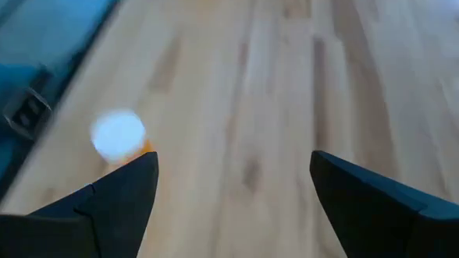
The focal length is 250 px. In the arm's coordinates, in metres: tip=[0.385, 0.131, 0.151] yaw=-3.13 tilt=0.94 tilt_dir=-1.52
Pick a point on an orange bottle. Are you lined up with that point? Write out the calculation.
Orange bottle: at (119, 136)
Going straight down, the gripper lands at: (233, 226)
Error right in the image ≈ -0.098 m
Error up in the image ≈ 0.064 m
Image right, in the arm's axes = (cos(yaw), sin(yaw)) = (cos(-3.13), sin(-3.13)) = (-1.000, -0.012)
Image up, in the arm's axes = (-sin(yaw), cos(yaw)) = (0.012, -1.000)
Move = error right × image right + error up × image up = -0.098 × (-1.000, -0.012) + 0.064 × (0.012, -1.000) = (0.099, -0.063) m
New position = tip + move = (0.385, 0.131) + (0.099, -0.063) = (0.484, 0.068) m
Length of the move = √(0.099² + (-0.063)²) = 0.117 m
Lined up (within 0.02 m)? 0.117 ≥ 0.02, so no
